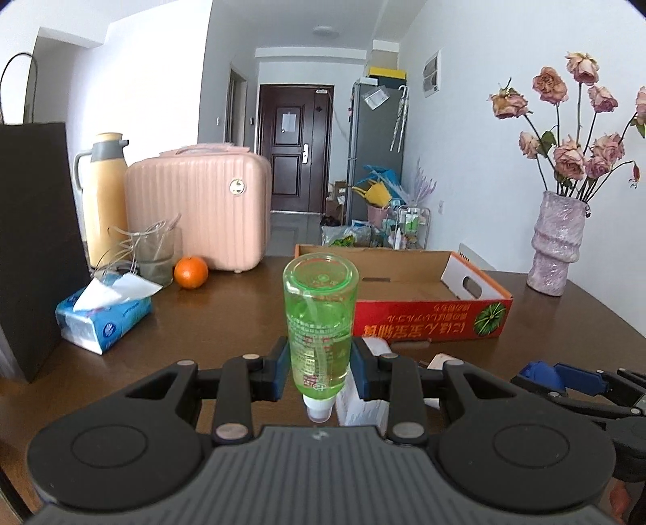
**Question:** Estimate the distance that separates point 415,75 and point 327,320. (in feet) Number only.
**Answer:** 10.1

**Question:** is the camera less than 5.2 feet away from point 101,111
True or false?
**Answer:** false

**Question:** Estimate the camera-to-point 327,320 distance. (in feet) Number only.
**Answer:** 0.4

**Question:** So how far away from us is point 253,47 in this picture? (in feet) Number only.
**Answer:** 11.6

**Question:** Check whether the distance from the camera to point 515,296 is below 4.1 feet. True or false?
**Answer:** true

